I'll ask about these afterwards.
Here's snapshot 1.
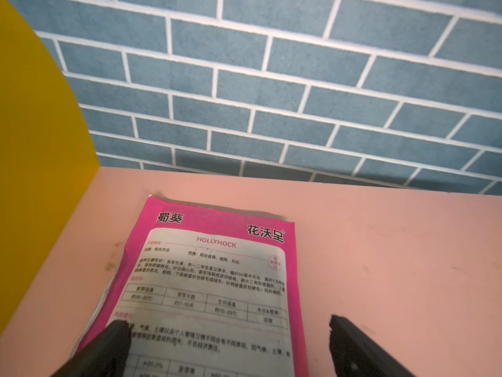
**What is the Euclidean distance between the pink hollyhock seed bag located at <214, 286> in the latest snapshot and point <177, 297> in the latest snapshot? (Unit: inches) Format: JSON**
{"answer_in": 0.8}

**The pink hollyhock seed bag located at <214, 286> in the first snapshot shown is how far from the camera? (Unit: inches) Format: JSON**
{"answer_in": 4.5}

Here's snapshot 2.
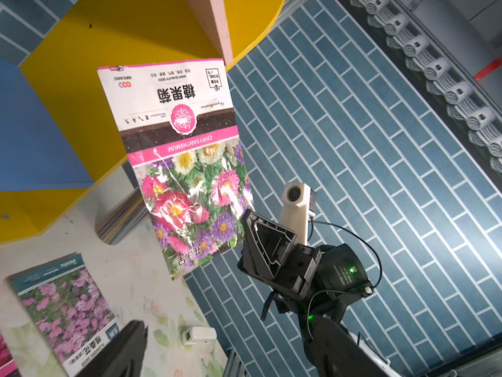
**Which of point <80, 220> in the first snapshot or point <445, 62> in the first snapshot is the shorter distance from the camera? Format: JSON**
{"answer": "point <80, 220> in the first snapshot"}

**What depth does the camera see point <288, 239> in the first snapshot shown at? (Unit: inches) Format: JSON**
{"answer_in": 6.0}

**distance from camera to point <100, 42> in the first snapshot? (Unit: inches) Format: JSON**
{"answer_in": 10.1}

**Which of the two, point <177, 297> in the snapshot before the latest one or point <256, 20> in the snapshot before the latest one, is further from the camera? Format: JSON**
{"answer": "point <256, 20> in the snapshot before the latest one"}

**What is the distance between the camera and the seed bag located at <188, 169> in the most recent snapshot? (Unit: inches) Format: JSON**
{"answer_in": 7.7}

